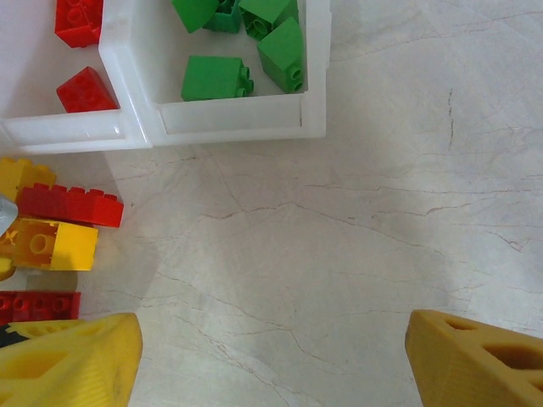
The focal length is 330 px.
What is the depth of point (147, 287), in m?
0.243
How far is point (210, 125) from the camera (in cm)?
21.5
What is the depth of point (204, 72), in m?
0.228
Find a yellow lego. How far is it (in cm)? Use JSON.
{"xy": [19, 174], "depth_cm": 24.5}
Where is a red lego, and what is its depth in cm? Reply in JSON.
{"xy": [83, 93], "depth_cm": 25.5}
